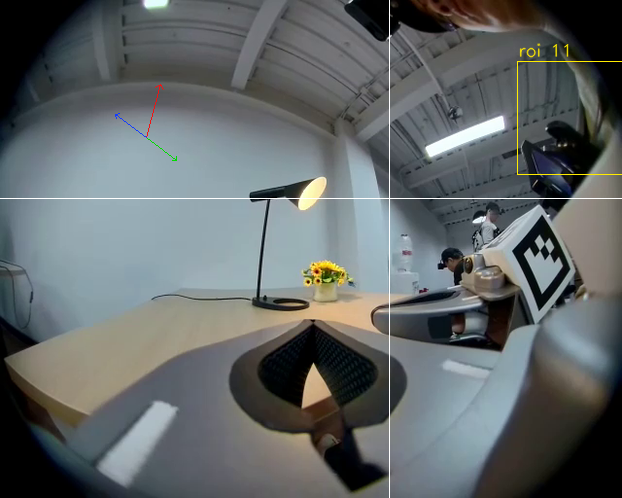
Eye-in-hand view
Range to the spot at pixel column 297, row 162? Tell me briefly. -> Looks like 1.47 m.
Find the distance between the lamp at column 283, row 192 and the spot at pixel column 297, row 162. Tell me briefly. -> About 1.16 m, straight-line.
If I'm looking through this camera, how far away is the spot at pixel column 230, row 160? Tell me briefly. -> Estimated at 1.07 m.
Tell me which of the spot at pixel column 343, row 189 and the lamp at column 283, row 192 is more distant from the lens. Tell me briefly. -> The spot at pixel column 343, row 189 is more distant.
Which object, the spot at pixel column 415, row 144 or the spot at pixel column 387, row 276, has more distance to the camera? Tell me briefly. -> The spot at pixel column 415, row 144 is more distant.
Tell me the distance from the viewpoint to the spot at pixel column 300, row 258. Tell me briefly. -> 1.26 m from the camera.
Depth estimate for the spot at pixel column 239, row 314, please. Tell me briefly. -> The camera is 0.36 m from the spot at pixel column 239, row 314.
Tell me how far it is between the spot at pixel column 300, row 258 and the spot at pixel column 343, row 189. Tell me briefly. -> They're about 0.97 m apart.
